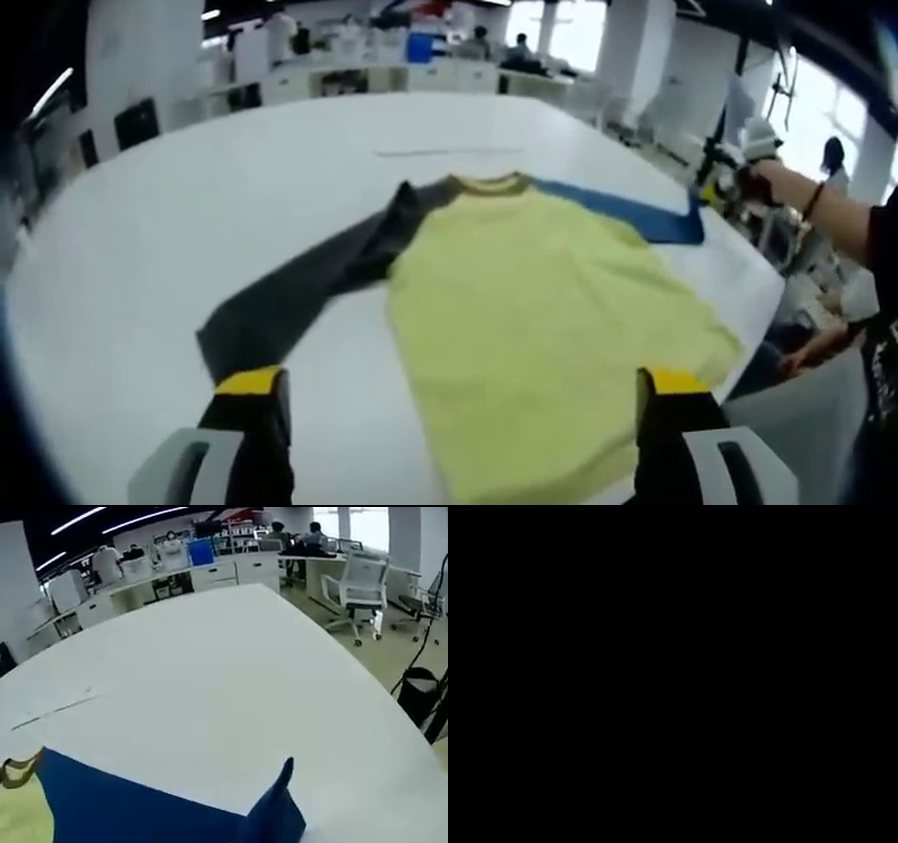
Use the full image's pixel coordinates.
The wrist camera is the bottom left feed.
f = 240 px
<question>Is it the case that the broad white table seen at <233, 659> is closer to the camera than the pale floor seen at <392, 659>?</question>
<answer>yep</answer>
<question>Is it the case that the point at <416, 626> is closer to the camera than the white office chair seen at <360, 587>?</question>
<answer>nope</answer>
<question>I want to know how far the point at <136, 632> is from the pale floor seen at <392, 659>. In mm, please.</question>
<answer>2113 millimetres or so.</answer>
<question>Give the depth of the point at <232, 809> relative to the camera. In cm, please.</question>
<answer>Somewhere near 18.9 centimetres.</answer>
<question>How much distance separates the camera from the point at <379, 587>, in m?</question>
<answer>1.817 metres.</answer>
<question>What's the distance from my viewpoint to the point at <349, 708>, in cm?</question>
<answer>It's 27.5 centimetres away.</answer>
